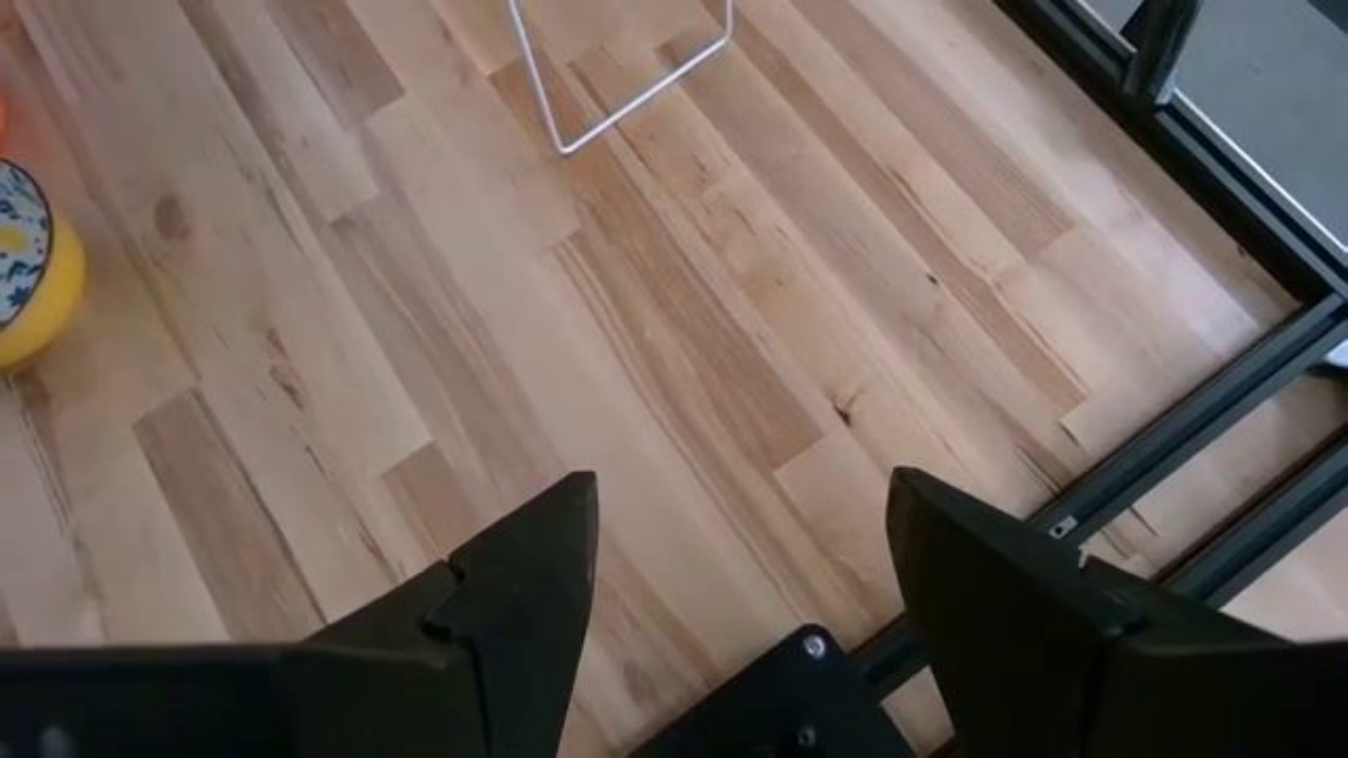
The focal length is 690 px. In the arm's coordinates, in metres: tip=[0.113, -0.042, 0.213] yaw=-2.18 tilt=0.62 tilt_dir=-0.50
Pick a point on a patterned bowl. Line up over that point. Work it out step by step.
Patterned bowl: pixel (38, 243)
Where the gripper would land: (747, 540)
Offset right in the image ≈ -0.336 m
Offset up in the image ≈ 0.135 m
Image right, in the arm's axes = (cos(yaw), sin(yaw)) = (cos(-2.18), sin(-2.18)) = (-0.572, -0.820)
Image up, in the arm's axes = (-sin(yaw), cos(yaw)) = (0.820, -0.572)
Move = offset right * image right + offset up * image up = -0.336 * (-0.572, -0.820) + 0.135 * (0.820, -0.572) = (0.303, 0.198) m
Goal = tip + move = (0.113, -0.042) + (0.303, 0.198) = (0.416, 0.156) m
Length of the move = sqrt(0.303^2 + 0.198^2) = 0.362 m
Already lined up (within 0.02 m)? 0.362 >= 0.02, so no
